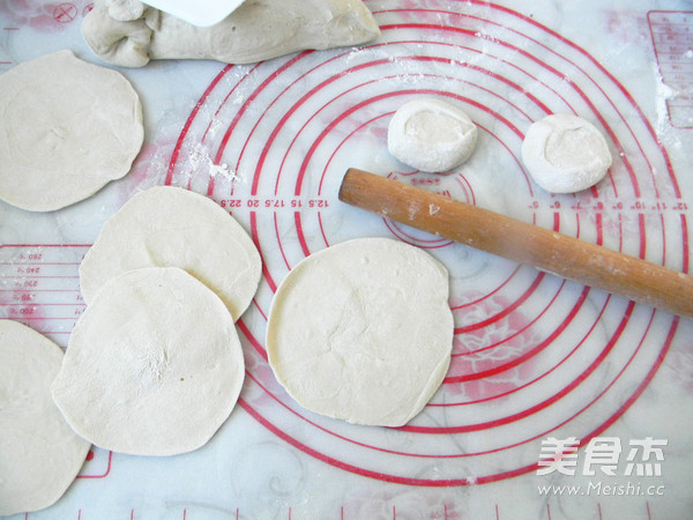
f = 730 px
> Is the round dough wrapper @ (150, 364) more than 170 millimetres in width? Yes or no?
no
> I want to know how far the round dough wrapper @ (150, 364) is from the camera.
about 410 millimetres
